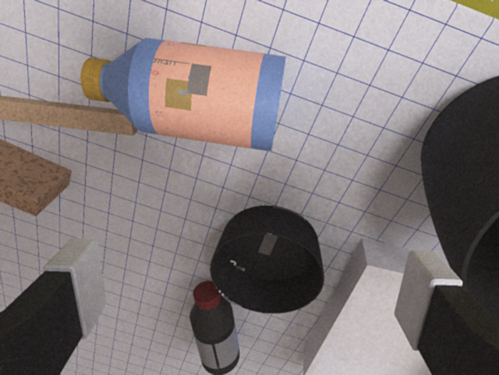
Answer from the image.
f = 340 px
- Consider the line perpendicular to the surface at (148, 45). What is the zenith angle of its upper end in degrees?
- ~73 deg
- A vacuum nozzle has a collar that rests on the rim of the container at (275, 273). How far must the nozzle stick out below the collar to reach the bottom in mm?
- ~41 mm
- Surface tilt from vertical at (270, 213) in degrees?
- ~5 deg
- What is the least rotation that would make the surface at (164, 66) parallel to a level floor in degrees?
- ~45 deg
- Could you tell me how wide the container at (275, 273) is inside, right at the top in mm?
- ~106 mm
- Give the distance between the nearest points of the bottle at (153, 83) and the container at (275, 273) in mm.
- ~77 mm
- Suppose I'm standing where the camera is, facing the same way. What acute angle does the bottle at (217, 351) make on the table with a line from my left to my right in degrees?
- ~85 deg
